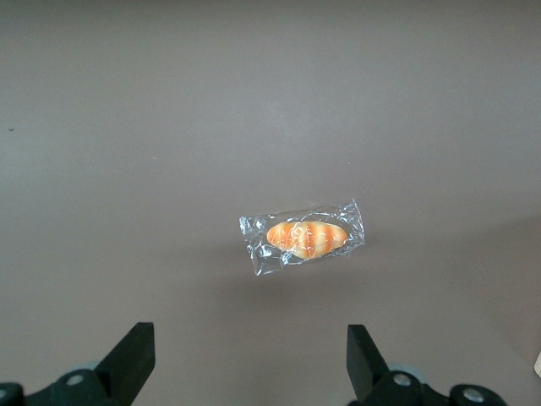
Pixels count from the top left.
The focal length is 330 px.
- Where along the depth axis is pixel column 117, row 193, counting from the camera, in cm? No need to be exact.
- About 57 centimeters
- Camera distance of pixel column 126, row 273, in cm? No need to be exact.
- About 58 centimeters
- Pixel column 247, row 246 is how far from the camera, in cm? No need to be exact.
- About 57 centimeters
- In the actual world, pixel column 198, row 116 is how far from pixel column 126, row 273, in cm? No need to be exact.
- About 30 centimeters
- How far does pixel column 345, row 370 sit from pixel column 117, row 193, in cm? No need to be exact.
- About 51 centimeters
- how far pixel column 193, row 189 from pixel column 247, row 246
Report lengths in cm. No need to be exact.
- About 14 centimeters
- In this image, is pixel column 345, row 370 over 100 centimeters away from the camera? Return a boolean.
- False
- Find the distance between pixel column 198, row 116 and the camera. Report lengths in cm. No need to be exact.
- About 55 centimeters
